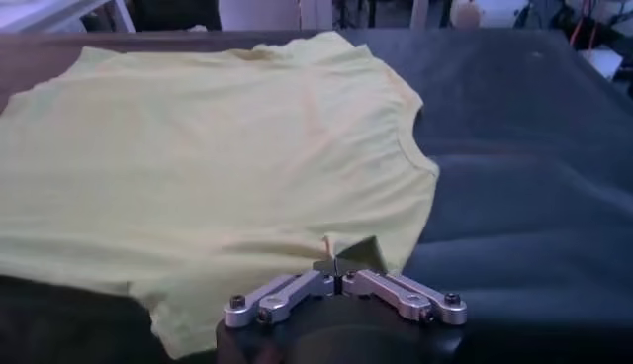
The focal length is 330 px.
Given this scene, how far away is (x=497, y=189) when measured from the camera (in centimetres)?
31.4

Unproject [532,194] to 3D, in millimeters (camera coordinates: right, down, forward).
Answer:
(204, 6, 308)

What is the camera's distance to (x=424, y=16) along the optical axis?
1.391 m

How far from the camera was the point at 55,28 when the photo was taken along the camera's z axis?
897mm

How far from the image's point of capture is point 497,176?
1.069 ft

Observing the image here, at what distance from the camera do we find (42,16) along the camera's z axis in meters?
0.918

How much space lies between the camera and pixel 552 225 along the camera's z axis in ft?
0.923

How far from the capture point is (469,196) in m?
0.308

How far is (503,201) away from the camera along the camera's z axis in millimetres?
303

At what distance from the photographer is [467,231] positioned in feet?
0.916

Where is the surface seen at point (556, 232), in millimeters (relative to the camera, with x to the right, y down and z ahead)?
(203, 39, 275)

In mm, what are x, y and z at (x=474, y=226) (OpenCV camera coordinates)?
(136, 33, 283)
